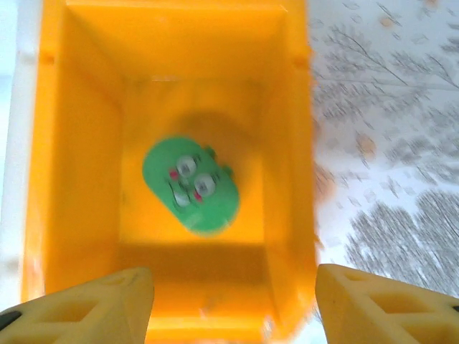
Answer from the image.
1. Relative to my fingertips, how far to the side is the dropped green brick seen at column 193, row 186? A rough figure will do. Tell me briefly.
Something like 2cm left.
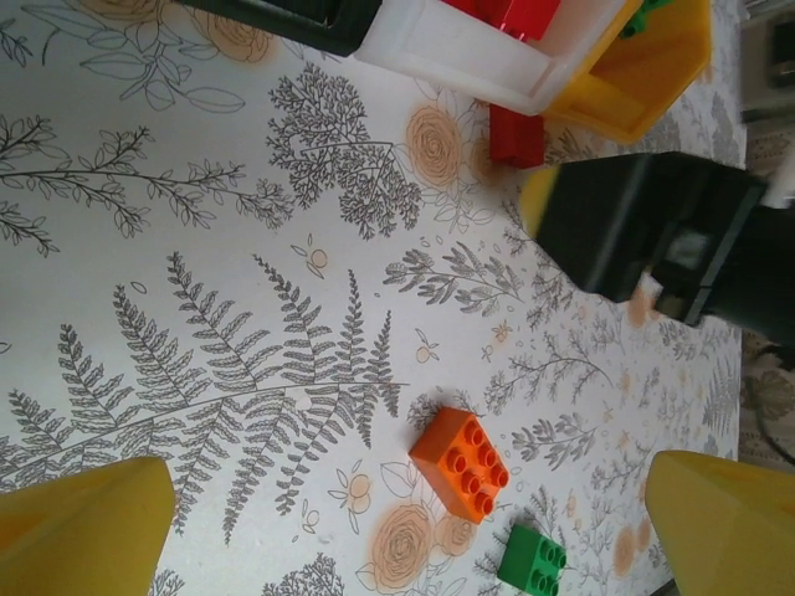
2. Relative to my fingertips, how far to the side is the red lego seen at column 516, row 134? A rough figure will do. Tell me briefly.
Something like 6cm right.
